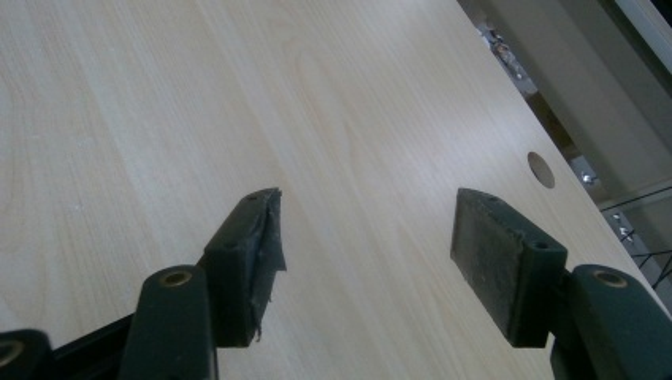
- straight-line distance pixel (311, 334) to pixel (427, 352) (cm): 8.3
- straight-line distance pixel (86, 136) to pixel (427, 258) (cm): 21.9
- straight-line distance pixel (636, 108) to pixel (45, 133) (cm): 85.8
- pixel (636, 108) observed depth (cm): 64.1
